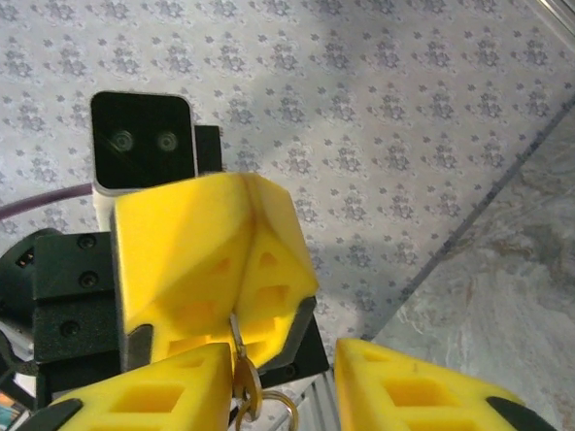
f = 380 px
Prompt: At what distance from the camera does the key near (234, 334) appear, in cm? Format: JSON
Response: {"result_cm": 9}

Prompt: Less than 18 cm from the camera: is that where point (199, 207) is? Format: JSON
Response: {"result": true}

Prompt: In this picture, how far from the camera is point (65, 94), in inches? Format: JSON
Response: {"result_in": 24}

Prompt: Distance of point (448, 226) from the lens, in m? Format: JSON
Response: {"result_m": 0.69}

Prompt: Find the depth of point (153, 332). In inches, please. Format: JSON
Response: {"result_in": 3}

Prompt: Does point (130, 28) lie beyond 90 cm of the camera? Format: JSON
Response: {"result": false}

